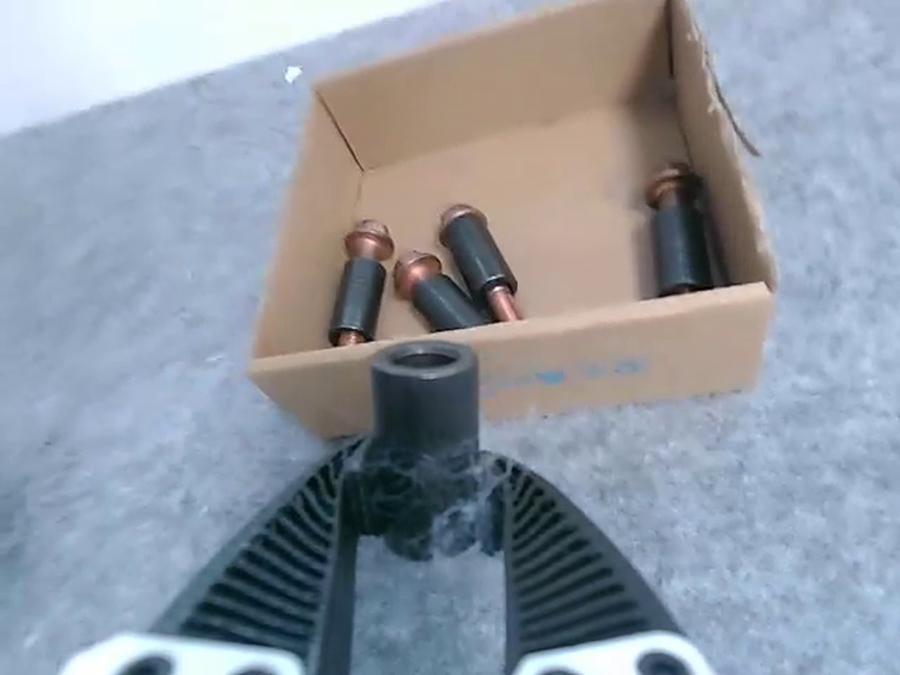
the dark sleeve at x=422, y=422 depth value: 9.3cm
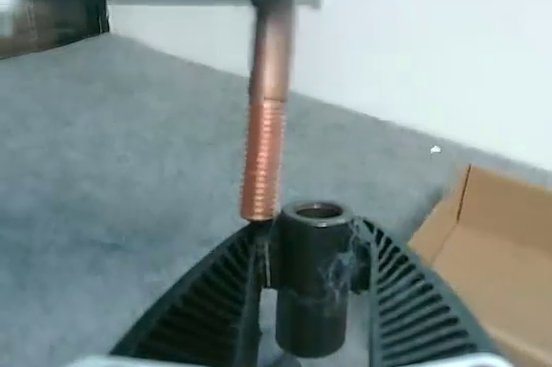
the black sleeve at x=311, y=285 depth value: 11.1cm
